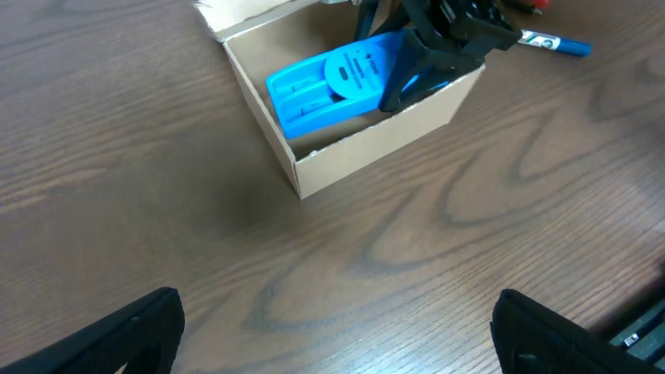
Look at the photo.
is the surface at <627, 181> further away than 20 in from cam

nope

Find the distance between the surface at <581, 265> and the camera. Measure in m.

The depth is 0.336 m.

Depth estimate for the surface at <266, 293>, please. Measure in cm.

About 32.2 cm from the camera.

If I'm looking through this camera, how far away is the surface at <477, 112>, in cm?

Around 39.1 cm.

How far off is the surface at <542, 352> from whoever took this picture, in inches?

Approximately 2.9 in.

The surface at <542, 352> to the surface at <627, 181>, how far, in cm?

Around 40.4 cm.

